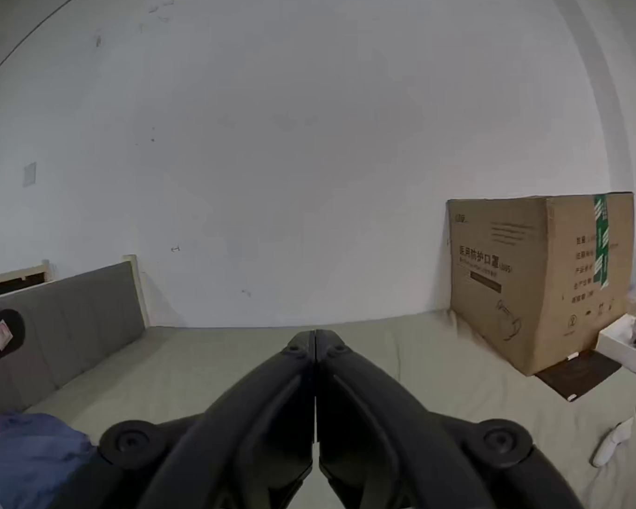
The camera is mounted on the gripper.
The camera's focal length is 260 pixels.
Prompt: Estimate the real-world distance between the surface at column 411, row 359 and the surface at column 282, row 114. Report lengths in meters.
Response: 1.073

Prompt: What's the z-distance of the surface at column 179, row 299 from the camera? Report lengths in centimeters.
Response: 117.3

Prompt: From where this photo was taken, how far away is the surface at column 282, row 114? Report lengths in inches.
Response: 40.2

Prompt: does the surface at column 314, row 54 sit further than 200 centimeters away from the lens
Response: No.

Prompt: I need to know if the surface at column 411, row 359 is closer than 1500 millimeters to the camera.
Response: Yes.

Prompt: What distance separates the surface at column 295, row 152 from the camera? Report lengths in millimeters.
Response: 1050

